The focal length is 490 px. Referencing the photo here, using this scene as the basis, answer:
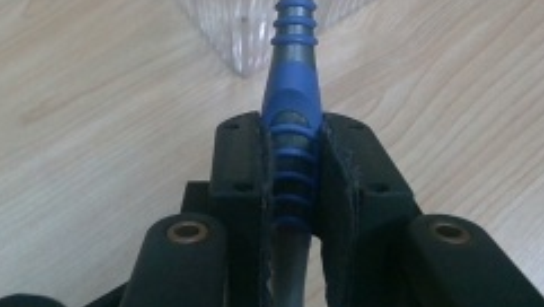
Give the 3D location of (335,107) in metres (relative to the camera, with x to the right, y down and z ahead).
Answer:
(0.030, -0.023, 0.241)

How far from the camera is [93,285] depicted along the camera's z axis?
206mm

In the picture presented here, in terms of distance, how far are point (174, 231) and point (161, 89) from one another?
0.572ft

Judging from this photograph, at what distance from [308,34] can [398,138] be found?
127 mm

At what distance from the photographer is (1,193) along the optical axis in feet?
0.71

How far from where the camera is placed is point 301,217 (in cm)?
10.3

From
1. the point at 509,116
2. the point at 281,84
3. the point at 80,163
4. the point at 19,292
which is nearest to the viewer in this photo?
the point at 281,84

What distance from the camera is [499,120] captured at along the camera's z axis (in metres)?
0.24

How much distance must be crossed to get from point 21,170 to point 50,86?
44mm

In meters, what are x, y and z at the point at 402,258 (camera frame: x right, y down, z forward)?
(0.020, 0.016, 0.079)

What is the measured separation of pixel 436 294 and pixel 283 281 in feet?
0.15

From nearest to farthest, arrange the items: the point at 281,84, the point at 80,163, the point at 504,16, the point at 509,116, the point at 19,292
the point at 281,84, the point at 19,292, the point at 80,163, the point at 509,116, the point at 504,16

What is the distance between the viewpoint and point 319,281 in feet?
0.70

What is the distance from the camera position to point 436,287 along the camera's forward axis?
2.60 inches

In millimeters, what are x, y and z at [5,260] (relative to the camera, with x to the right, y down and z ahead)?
(-116, 47, 206)

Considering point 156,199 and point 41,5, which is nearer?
point 156,199

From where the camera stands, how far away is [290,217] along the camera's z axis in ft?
0.34

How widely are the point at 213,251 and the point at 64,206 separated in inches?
6.69

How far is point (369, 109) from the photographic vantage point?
24.2 centimetres

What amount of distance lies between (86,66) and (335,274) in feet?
0.64

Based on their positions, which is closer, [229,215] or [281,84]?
[229,215]

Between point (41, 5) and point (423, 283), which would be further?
point (41, 5)

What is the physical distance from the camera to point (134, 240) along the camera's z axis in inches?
8.41
